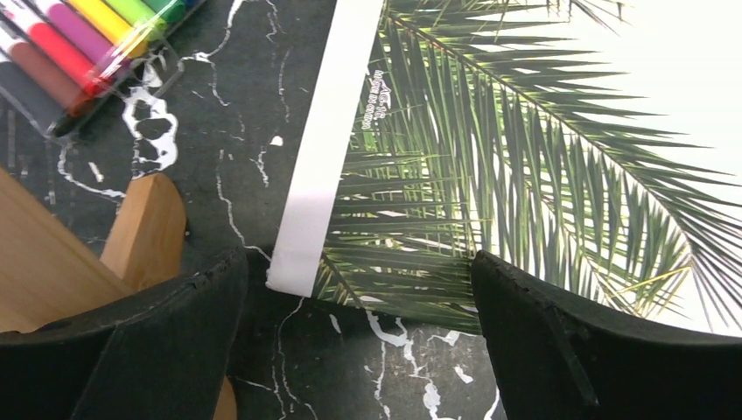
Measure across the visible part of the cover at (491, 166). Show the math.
Real size ≈ 16.6 cm
Endpoints: (296, 166), (693, 166)
Apparent size = 693 − 296 = 397 px
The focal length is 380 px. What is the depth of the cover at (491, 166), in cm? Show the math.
Depth = focal length × real size ÷ apparent size = 380 × 16.6 ÷ 397 = 15.9 cm
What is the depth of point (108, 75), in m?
0.176
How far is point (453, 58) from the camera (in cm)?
15.7
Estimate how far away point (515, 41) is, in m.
0.157
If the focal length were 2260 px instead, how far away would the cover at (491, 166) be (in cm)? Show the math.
Depth = focal length × real size ÷ apparent size = 2260 × 16.6 ÷ 397 = 94.5 cm
